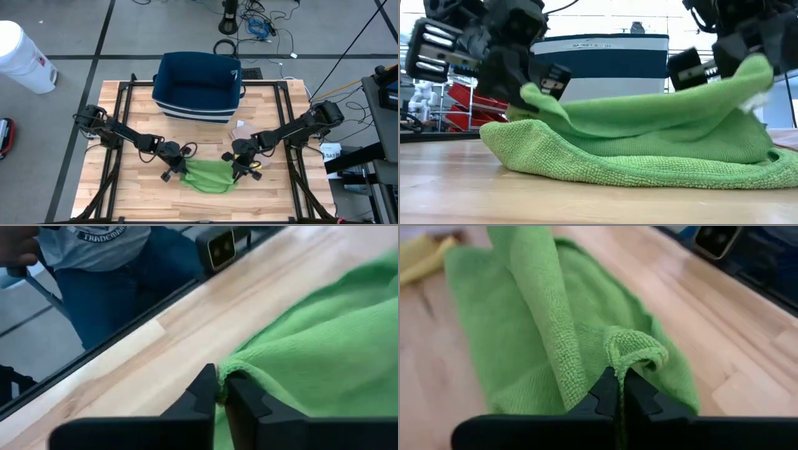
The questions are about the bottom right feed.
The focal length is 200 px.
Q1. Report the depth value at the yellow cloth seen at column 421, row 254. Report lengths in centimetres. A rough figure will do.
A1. around 23 centimetres

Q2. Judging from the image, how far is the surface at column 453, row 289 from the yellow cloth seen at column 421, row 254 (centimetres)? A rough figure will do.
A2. around 7 centimetres

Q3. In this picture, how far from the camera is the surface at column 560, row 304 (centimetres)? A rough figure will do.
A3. around 16 centimetres

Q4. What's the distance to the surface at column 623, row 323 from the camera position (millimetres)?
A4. around 189 millimetres

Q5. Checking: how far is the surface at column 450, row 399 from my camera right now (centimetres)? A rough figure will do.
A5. around 15 centimetres

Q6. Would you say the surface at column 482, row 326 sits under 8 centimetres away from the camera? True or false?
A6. false

